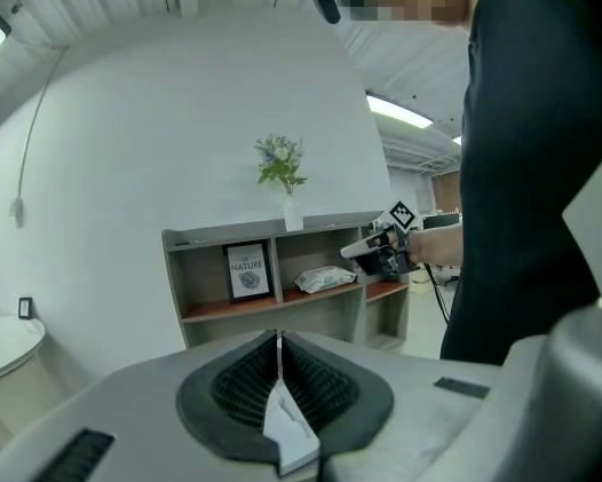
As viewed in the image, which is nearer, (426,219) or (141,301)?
(141,301)

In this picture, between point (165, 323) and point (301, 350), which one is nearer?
point (301, 350)

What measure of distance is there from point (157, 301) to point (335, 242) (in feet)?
2.38

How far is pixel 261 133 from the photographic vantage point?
2.004 feet

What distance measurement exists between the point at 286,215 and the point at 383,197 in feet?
1.71

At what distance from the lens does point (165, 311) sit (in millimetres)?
478

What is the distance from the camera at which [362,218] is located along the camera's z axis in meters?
0.75

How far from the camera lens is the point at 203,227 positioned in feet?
1.76

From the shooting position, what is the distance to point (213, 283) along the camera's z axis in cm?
54.6

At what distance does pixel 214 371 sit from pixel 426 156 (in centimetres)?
501.3

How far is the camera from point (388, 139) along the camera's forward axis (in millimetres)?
2911

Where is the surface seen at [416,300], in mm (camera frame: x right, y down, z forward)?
(1826, 911, 2414)

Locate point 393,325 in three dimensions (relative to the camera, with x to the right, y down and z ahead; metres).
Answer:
(0.467, 0.414, 0.766)

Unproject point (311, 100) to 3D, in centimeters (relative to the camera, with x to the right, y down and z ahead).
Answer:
(6.6, -66.2, 69.3)

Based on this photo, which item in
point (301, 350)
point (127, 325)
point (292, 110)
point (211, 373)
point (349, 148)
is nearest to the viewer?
point (211, 373)

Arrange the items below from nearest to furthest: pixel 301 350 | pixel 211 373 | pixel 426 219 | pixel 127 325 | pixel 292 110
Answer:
pixel 211 373
pixel 301 350
pixel 127 325
pixel 292 110
pixel 426 219

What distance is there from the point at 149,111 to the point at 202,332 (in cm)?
91.9

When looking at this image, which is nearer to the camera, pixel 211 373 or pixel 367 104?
pixel 211 373

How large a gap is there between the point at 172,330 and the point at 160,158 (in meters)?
0.64

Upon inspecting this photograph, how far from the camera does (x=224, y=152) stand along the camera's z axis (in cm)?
56.4

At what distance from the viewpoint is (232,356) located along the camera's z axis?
0.205 feet

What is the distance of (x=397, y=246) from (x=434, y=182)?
20.967ft

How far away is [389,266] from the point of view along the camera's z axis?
37.2 centimetres
